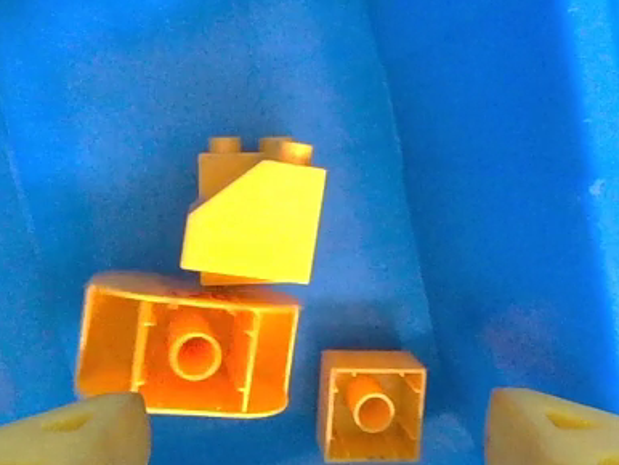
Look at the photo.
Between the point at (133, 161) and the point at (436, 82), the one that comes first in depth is the point at (436, 82).
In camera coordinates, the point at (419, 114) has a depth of 194 mm.
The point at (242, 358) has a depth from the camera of 172 mm.
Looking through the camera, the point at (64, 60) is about 200 mm away.
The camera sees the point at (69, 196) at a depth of 205 mm.
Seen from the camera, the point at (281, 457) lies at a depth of 230 mm.
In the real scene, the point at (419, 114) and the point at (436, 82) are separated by 20 mm, point to point.
